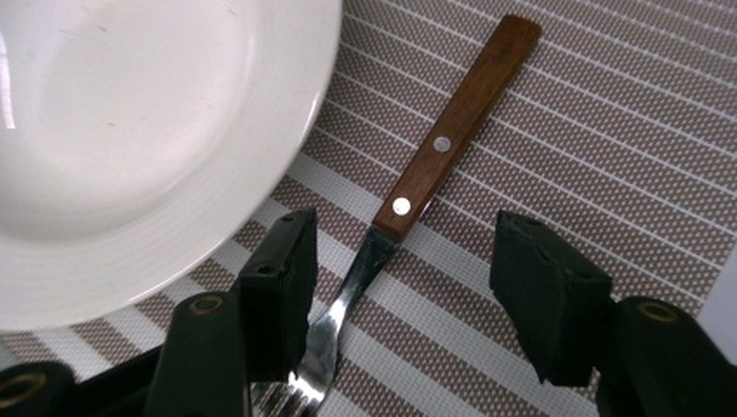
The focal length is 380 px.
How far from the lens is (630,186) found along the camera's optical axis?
0.137 m

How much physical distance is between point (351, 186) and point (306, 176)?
0.020m

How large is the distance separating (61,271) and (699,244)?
224 millimetres

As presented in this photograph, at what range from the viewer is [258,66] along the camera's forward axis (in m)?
0.146

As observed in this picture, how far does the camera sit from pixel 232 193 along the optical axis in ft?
0.412

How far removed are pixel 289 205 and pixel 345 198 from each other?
2.3 centimetres

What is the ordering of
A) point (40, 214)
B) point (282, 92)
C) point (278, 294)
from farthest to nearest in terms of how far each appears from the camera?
point (40, 214) → point (282, 92) → point (278, 294)

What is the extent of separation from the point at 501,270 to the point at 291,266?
0.053 meters

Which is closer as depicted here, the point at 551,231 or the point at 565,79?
the point at 551,231

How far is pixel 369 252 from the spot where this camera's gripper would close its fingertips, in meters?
0.034

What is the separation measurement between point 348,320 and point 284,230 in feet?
0.228

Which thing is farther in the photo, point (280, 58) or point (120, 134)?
point (120, 134)

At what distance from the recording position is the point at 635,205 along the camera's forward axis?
0.136 m

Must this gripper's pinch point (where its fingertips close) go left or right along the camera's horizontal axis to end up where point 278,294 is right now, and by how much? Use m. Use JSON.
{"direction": "left", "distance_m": 0.025}

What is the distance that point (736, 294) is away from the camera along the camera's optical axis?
0.415 feet

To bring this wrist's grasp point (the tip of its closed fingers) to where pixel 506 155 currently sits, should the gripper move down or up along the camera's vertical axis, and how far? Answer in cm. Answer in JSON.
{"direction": "up", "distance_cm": 2.7}

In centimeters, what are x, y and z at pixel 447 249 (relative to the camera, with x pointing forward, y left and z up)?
(14.3, -3.0, -1.6)

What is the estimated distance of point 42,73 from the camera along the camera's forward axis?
6.88 inches

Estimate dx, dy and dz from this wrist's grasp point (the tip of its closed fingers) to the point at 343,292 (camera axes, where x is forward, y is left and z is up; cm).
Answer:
(3.2, 1.8, -2.6)

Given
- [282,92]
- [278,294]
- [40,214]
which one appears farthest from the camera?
[40,214]

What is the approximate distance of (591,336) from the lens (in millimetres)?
70

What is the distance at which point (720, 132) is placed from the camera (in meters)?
0.136

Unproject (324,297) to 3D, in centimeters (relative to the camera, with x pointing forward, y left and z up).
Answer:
(14.7, 1.7, -3.5)

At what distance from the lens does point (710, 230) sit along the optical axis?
0.131 m

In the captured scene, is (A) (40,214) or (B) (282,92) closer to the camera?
(B) (282,92)

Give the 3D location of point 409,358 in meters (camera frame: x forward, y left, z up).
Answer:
(0.138, -0.015, -0.055)

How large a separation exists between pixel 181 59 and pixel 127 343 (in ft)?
0.404
